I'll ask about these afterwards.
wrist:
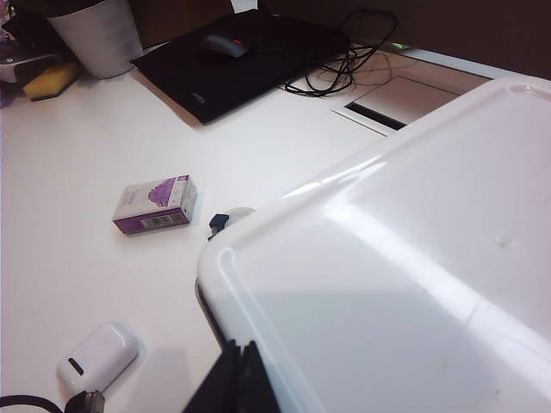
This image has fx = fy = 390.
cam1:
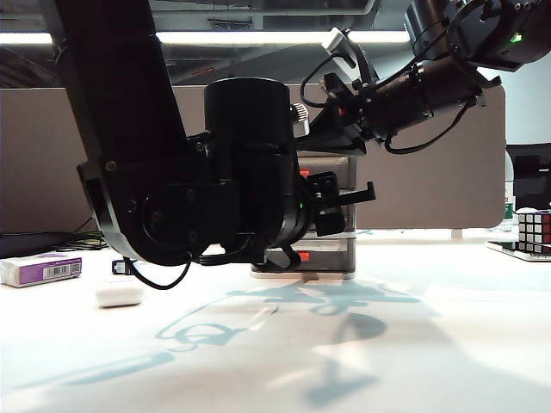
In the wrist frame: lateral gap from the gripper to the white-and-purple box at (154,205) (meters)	left by 0.126
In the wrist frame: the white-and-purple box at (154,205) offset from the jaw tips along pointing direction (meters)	0.278
